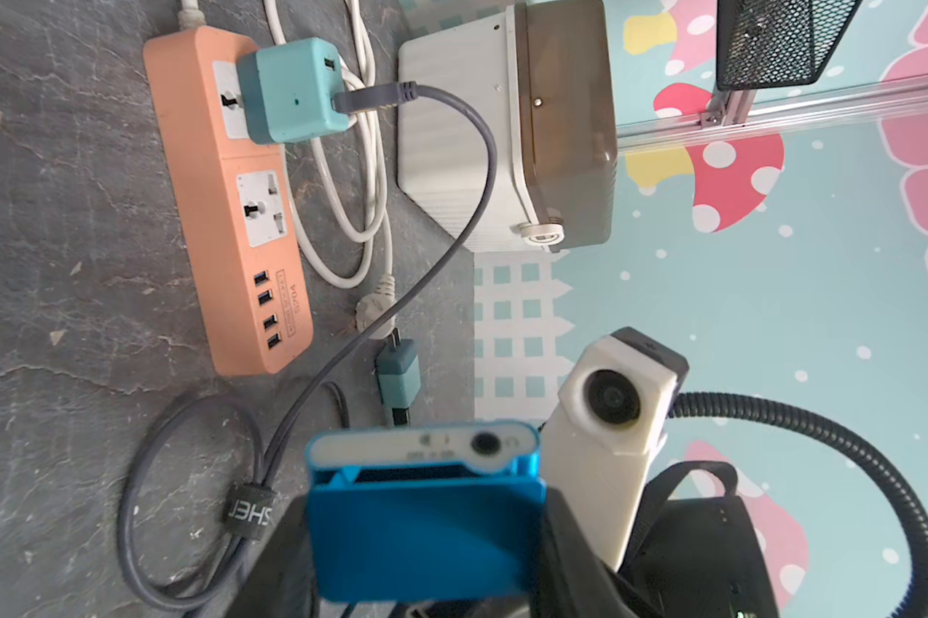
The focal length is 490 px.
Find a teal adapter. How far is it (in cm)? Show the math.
Position in the image: (288, 77)
Edges: (244, 101), (342, 82)
Apparent size = √((342 − 244)² + (101 − 82)²) = 100 px
Physical size ≈ 4.9 cm
Depth = focal length × physical size ÷ apparent size = 490 × 4.9 ÷ 100 = 24.0 cm
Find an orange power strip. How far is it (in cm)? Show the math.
Position in the image: (234, 199)
Edges: (179, 213), (288, 188)
Apparent size = √((288 − 179)² + (213 − 188)²) = 112 px
Physical size ≈ 5.6 cm
Depth = focal length × physical size ÷ apparent size = 490 × 5.6 ÷ 112 = 24.5 cm
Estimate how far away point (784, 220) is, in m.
0.728
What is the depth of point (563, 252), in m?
0.829
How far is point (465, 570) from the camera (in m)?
0.085
